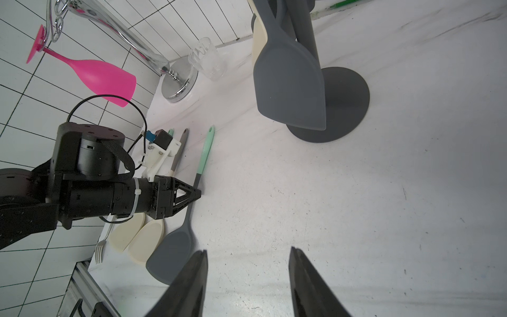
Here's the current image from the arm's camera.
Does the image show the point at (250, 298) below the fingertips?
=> Yes.
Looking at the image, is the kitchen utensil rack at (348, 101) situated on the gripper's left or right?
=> Right.
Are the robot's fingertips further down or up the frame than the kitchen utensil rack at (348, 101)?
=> Down.
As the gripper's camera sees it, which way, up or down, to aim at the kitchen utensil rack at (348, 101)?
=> Up.
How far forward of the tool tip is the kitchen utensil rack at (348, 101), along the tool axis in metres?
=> 0.241 metres.
